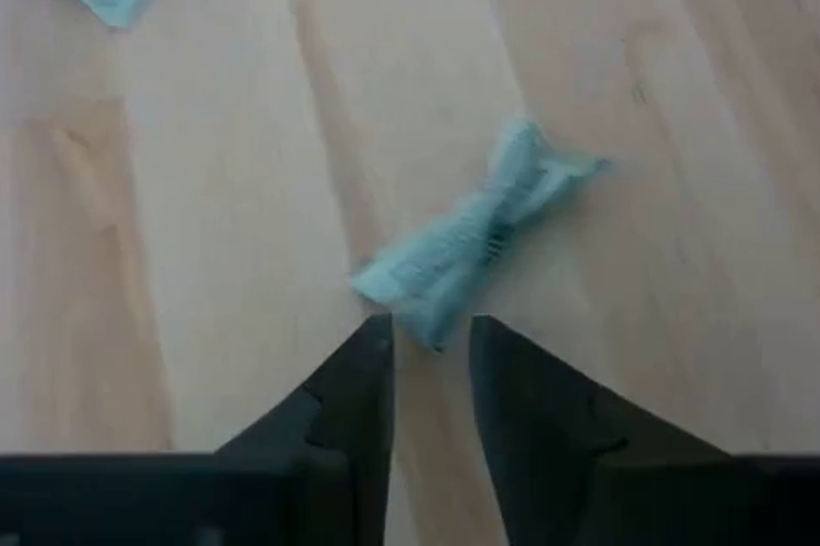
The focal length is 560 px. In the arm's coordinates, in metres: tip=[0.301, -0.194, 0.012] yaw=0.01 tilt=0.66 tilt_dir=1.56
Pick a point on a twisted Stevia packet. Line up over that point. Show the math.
Twisted Stevia packet: pixel (478, 233)
Spot straight below the gripper: (433, 341)
Error right in the image ≈ 0.010 m
Error up in the image ≈ 0.023 m
Image right, in the arm's axes = (cos(yaw), sin(yaw)) = (cos(0.01), sin(0.01)) = (1.000, 0.010)
Image up, in the arm's axes = (-sin(yaw), cos(yaw)) = (-0.010, 1.000)
Move = error right × image right + error up × image up = 0.010 × (1.000, 0.010) + 0.023 × (-0.010, 1.000) = (0.010, 0.023) m
New position = tip + move = (0.301, -0.194) + (0.010, 0.023) = (0.311, -0.171) m
Length of the move = √(0.010² + 0.023²) = 0.025 m
Lined up before moving (within 0.02 m)? 0.025 ≥ 0.02, so no
